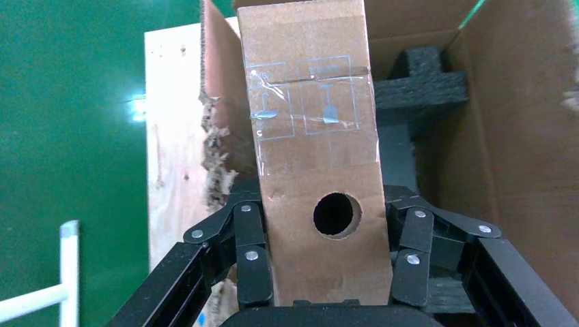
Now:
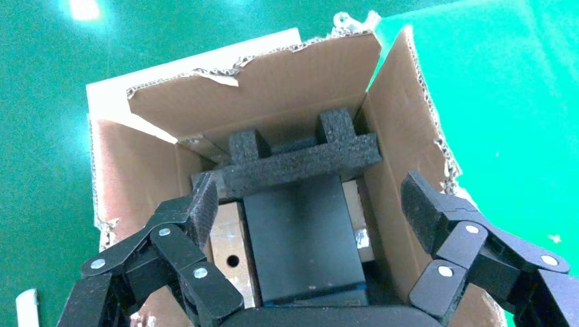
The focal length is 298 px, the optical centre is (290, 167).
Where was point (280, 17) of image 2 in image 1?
out of view
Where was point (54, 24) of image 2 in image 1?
out of view
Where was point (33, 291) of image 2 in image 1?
[75, 222]
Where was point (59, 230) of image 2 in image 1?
[104, 167]
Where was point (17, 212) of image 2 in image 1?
[67, 148]
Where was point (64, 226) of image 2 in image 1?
[109, 164]
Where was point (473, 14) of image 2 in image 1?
out of view
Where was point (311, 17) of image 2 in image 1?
out of view
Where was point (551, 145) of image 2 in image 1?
out of view
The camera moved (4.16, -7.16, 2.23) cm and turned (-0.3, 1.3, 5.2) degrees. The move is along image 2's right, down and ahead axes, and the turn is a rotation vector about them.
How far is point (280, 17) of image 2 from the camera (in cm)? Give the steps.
Match in image 1: out of view, so can't triangulate
Estimated depth ≈ 43.8 cm
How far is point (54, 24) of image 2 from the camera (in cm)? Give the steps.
Match in image 1: out of view, so can't triangulate
Estimated depth ≈ 46.9 cm
